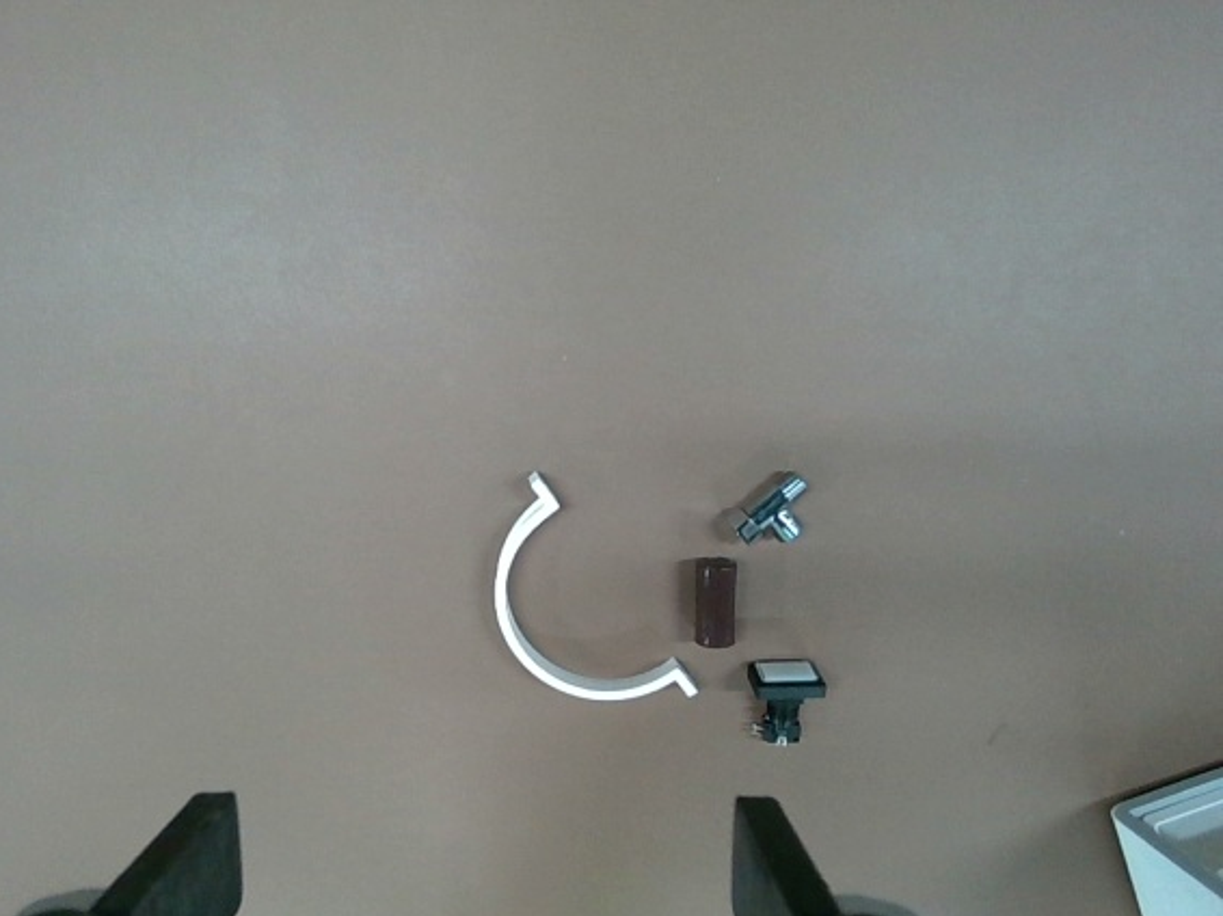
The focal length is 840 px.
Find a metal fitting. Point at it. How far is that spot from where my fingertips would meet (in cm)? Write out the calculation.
Where the fingertips would meet: at (485, 844), depth ≈ 16.4 cm
Metal fitting: at (763, 517), depth ≈ 58.9 cm
Forward = object depth - fingertip depth = 58.9 - 16.4 = 42.5 cm
Right of the fingertips ≈ 16.9 cm
Down from the fingertips ≈ -7.0 cm
Total distance = √(forward² + right² + down²) = √(42.5² + 16.9² + (-7.0)²) = 46.3 cm
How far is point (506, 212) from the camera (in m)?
0.562
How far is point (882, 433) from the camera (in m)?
0.595
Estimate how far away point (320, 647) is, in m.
0.631
